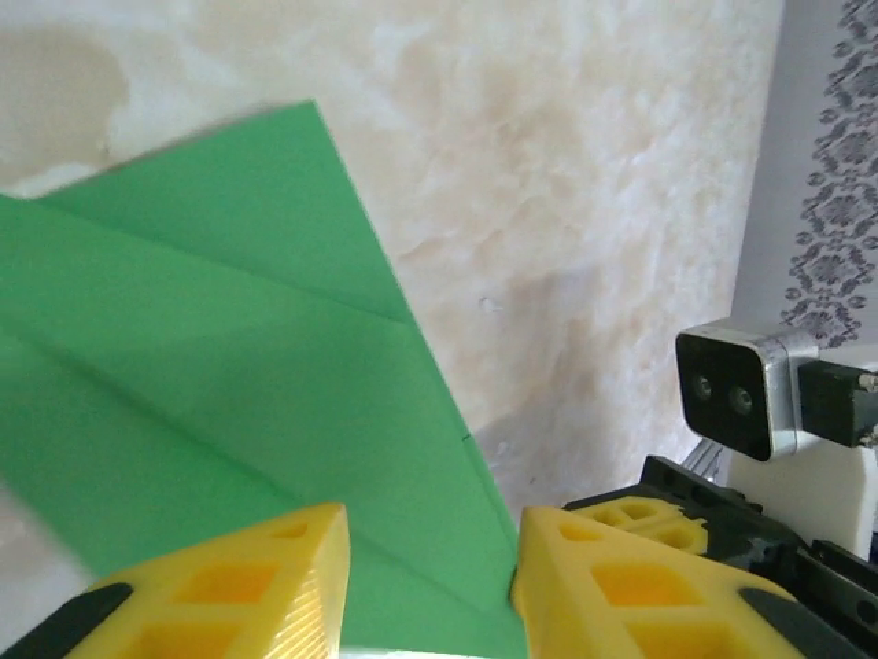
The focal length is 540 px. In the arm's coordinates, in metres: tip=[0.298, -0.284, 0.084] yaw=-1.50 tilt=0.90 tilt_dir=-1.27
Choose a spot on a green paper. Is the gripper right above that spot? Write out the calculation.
Green paper: pixel (297, 398)
Where the gripper would land: (250, 436)
Offset right in the image ≈ 0.011 m
Offset up in the image ≈ 0.008 m
Image right, in the arm's axes = (cos(yaw), sin(yaw)) = (cos(-1.50), sin(-1.50)) = (0.071, -0.997)
Image up, in the arm's axes = (-sin(yaw), cos(yaw)) = (0.997, 0.071)
Move = offset right × image right + offset up × image up = 0.011 × (0.071, -0.997) + 0.008 × (0.997, 0.071) = (0.009, -0.010) m
Goal = tip + move = (0.298, -0.284) + (0.009, -0.010) = (0.307, -0.294) m
Distance to move = √(0.009² + (-0.010)²) = 0.013 m
Lined up (within 0.02 m)? 0.013 < 0.02, so yes
